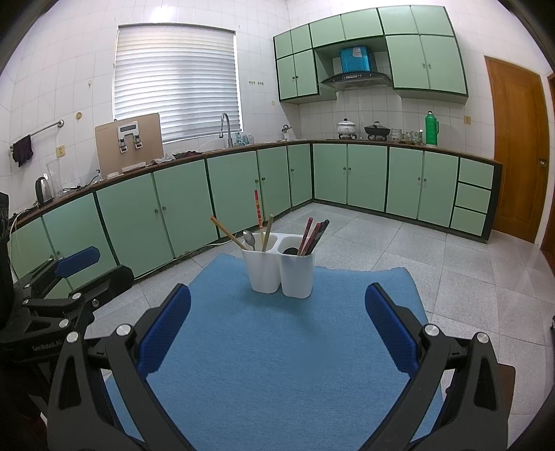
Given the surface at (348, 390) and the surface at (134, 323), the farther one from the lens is the surface at (134, 323).
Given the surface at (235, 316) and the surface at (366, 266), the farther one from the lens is the surface at (366, 266).
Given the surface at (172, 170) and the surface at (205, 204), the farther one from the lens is the surface at (205, 204).
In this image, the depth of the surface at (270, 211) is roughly 2.1 metres.
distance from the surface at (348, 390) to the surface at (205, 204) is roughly 1.6 metres
